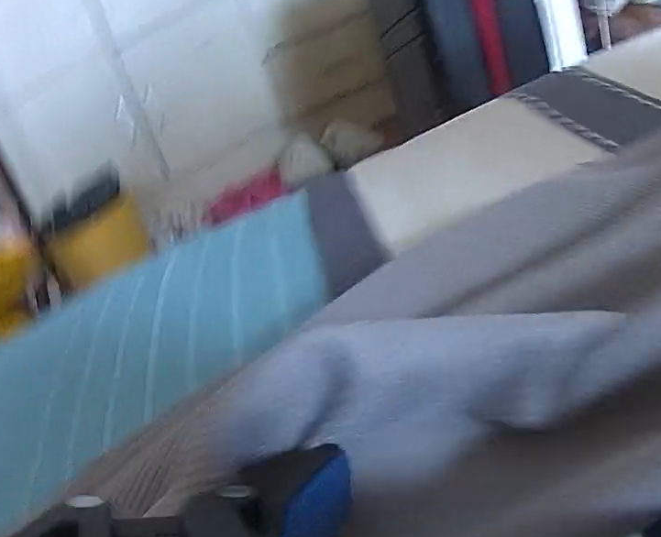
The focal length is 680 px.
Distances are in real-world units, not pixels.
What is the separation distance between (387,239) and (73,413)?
0.184m

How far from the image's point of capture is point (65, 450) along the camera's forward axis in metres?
0.302

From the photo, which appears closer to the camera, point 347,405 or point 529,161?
point 347,405

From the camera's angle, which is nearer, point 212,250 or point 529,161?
point 529,161

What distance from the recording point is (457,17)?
1018 mm

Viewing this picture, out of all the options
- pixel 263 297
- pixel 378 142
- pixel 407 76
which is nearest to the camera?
pixel 263 297

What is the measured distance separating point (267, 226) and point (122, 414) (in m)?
0.157

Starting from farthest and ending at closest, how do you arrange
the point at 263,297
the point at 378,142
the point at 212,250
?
the point at 378,142
the point at 212,250
the point at 263,297

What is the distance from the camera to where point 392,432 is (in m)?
0.157

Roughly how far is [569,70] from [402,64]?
79.3 cm

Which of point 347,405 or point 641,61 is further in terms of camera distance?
point 641,61

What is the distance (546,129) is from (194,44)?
1494mm

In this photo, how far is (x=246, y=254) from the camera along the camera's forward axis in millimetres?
396

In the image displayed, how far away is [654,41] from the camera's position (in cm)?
46.1

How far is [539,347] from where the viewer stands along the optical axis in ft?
0.493

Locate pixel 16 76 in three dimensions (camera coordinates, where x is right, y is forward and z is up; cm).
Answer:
(-81.0, 155.6, 47.8)

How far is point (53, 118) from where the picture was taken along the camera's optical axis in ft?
5.349

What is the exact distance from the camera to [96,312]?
0.427 m

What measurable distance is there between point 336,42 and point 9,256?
1039 mm

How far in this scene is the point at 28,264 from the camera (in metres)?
1.636

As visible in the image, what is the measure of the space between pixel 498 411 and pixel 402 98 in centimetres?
125.3

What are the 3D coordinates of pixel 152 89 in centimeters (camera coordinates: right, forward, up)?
(-47.5, 170.3, 46.0)

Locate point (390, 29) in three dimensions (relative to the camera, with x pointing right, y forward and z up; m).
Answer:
(0.098, 1.243, 0.452)
